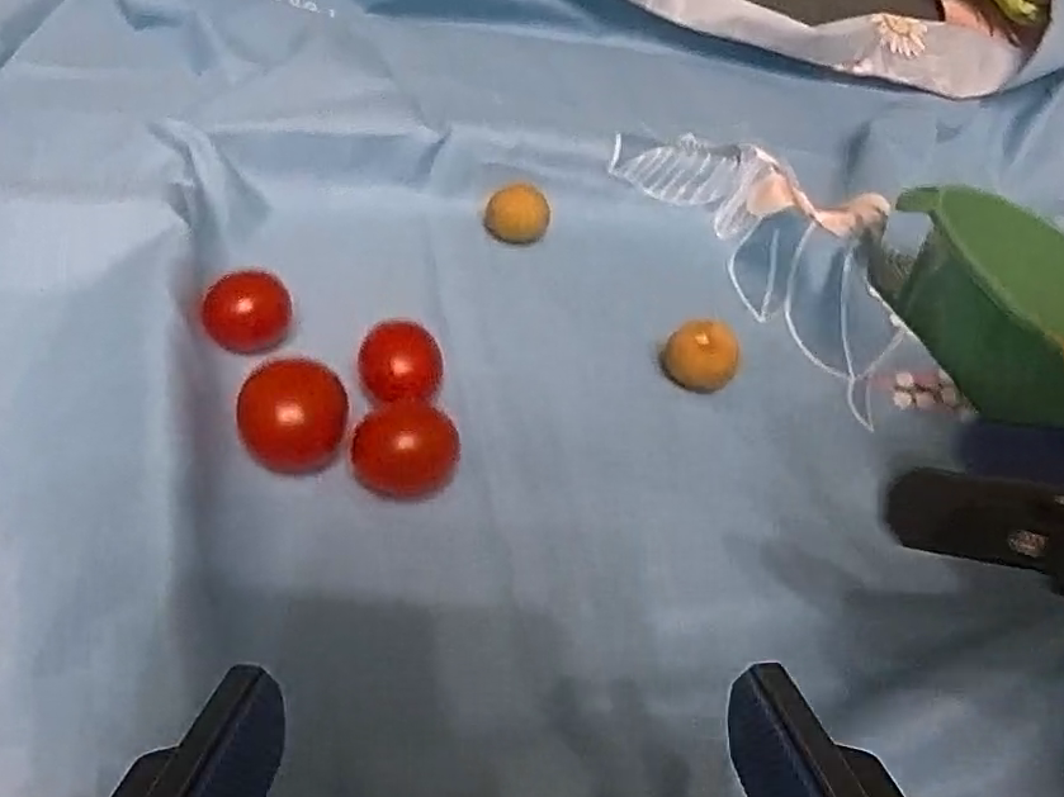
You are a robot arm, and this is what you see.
From where the picture was taken, the green bowl at column 1041, row 337 is about twenty-three centimetres away.
A grasp on the larger tomato at column 288, row 406 requires a jaw opening of about three centimetres.
The nearer to the camera, of the larger tomato at column 288, row 406 and the brownish round fruit at column 704, row 354, is the larger tomato.
